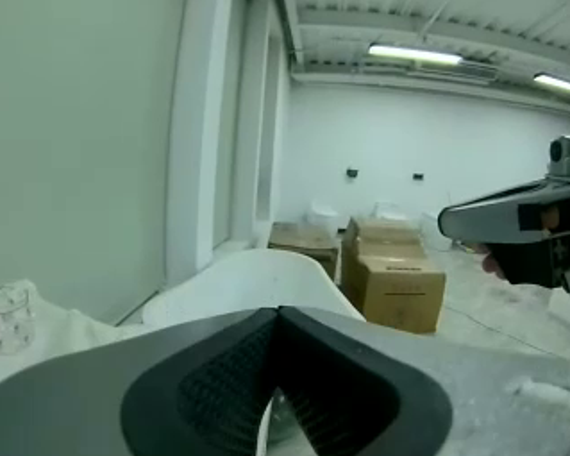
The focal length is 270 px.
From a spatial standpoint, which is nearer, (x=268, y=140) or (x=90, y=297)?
(x=90, y=297)

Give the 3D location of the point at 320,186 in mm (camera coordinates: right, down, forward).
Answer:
(598, -674, 4439)

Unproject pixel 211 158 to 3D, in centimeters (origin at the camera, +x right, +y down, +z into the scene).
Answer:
(-36.9, -34.2, 128.9)

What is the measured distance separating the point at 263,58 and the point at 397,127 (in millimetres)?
2999

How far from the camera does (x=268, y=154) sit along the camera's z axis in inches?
115.89

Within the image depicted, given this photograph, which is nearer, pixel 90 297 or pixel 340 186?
pixel 90 297

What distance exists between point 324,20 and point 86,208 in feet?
9.940

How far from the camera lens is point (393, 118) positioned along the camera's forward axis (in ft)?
13.407

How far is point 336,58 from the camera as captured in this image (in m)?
3.698

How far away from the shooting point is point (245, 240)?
2.275 m

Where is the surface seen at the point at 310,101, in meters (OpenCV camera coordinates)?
(0.429, -2.105, 4.153)

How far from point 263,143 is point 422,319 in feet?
7.536

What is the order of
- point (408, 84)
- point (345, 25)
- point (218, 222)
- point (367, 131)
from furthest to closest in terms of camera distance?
1. point (367, 131)
2. point (408, 84)
3. point (345, 25)
4. point (218, 222)

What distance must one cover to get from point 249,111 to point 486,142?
4370 millimetres

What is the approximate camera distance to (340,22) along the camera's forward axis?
7.972ft

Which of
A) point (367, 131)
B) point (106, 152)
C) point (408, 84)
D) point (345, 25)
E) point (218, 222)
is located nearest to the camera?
point (106, 152)

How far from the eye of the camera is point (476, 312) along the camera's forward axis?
2103 millimetres

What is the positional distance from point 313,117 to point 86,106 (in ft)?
13.172

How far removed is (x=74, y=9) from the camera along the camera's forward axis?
1.545 ft

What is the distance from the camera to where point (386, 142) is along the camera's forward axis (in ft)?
13.728

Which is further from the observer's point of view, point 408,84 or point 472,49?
point 408,84

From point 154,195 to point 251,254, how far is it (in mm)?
792

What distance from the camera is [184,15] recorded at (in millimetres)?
1011
